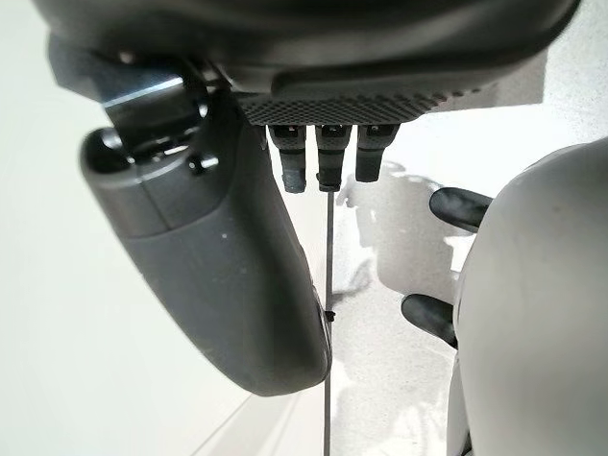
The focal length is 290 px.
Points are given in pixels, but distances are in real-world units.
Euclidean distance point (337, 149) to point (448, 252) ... 57.0 cm.
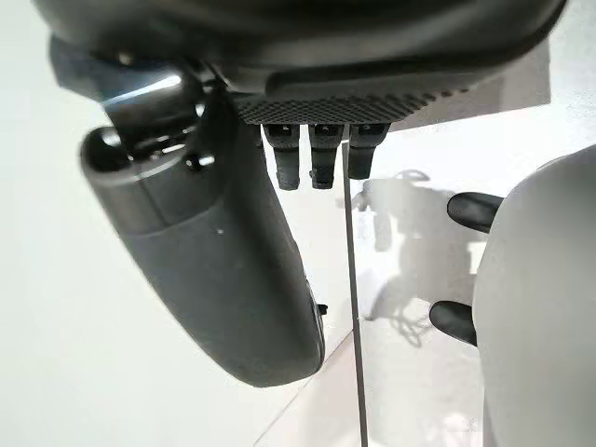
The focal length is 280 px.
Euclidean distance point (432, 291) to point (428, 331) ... 8.5 cm.
